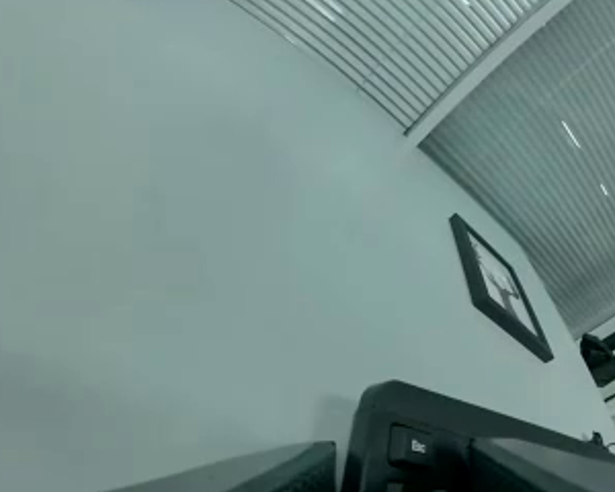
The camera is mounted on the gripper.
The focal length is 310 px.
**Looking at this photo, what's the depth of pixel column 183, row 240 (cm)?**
I'd estimate 14.6 cm.

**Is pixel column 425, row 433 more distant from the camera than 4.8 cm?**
Yes.

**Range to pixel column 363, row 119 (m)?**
Somewhere near 0.524 m.

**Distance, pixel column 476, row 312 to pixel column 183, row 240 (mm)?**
Somewhere around 263 mm.

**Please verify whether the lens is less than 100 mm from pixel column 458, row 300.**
No.

